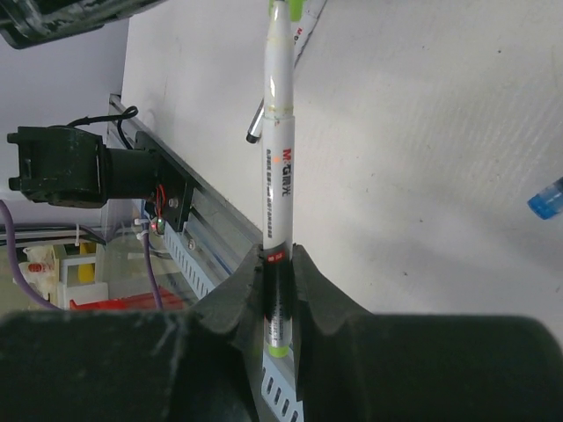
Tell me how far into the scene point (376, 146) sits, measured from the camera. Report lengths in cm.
19.0 cm.

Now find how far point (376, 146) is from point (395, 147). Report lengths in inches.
0.5 in.

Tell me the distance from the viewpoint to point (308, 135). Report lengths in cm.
23.2 cm.

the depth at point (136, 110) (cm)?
45.4 cm.

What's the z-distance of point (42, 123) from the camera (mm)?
609 mm.

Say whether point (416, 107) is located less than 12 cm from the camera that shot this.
No.

